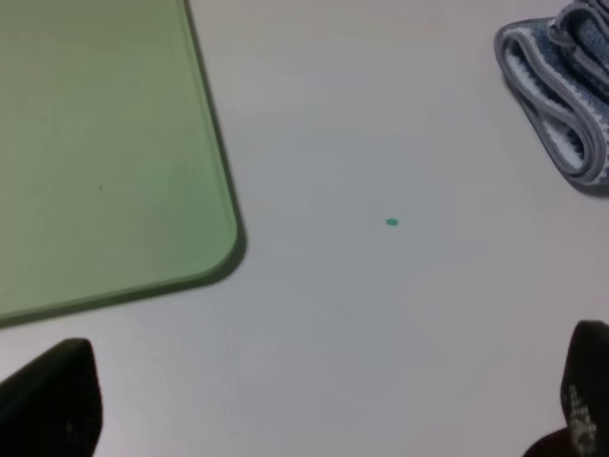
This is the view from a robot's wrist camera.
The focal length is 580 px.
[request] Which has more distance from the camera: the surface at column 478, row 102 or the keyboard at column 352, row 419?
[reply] Not in the image.
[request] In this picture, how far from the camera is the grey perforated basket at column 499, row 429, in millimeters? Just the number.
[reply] No grey perforated basket visible.
[request] table visible? Yes or no?
[reply] Yes.
